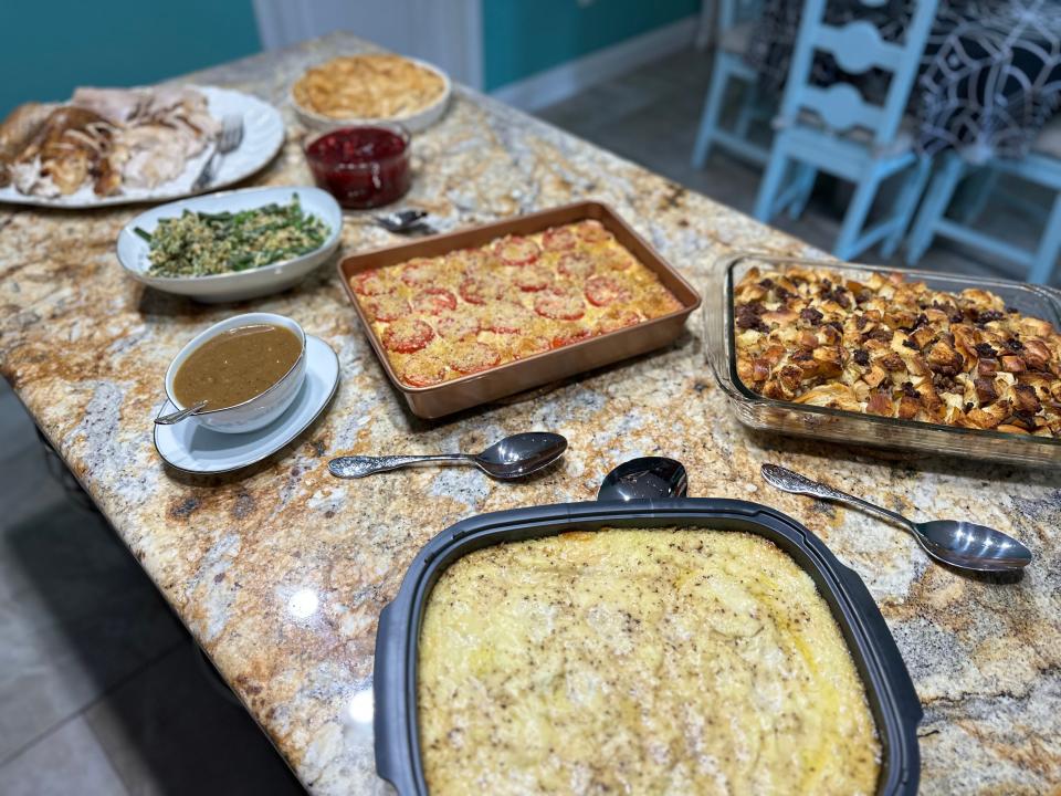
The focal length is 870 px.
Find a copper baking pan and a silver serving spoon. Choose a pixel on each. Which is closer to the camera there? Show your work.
Copper baking pan: at (544, 360), depth ≈ 81.4 cm
Silver serving spoon: at (930, 535), depth ≈ 72.6 cm
Depths: 72.6 < 81.4
Closer to the camera: silver serving spoon
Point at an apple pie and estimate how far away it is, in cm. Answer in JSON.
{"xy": [368, 87], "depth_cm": 132.0}
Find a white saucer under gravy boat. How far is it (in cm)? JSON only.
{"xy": [261, 441], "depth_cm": 79.8}
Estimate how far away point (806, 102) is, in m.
1.767
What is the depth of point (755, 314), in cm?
84.4
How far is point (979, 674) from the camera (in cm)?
66.2
